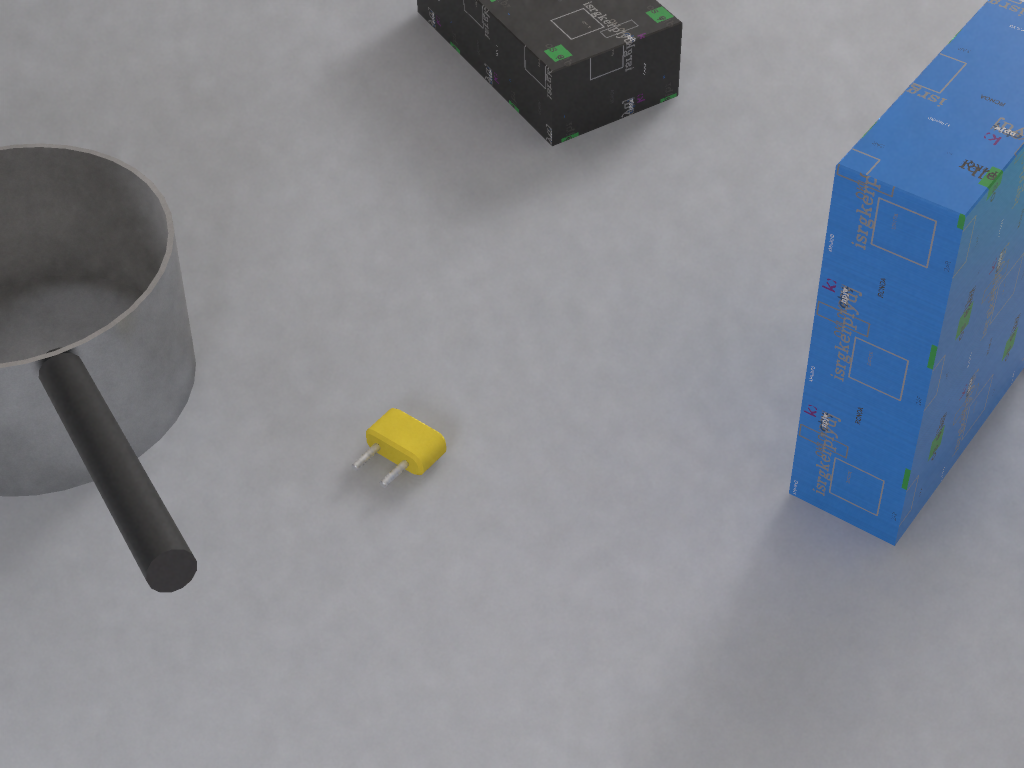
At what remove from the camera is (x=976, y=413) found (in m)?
0.920

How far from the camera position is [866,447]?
2.818ft

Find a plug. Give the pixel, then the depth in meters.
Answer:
(402, 444), 0.923 meters

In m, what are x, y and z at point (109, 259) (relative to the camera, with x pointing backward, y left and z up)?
(-1.018, 0.226, 0.070)

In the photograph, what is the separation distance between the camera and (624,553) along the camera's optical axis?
0.892 meters

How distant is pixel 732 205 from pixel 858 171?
314mm

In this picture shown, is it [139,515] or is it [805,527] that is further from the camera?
[805,527]

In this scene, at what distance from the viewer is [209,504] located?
0.918 meters

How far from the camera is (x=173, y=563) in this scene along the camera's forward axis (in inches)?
29.20

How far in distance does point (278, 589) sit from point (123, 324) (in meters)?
0.149

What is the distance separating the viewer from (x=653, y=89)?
1128 mm

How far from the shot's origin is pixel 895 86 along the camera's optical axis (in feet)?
3.767

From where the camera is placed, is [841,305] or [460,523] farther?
[460,523]

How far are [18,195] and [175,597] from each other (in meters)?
0.258

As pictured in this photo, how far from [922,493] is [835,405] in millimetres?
77

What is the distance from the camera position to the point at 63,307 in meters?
1.014

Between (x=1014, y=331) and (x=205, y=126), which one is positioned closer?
(x=1014, y=331)

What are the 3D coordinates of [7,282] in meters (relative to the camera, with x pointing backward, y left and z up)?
(-1.027, 0.286, 0.058)
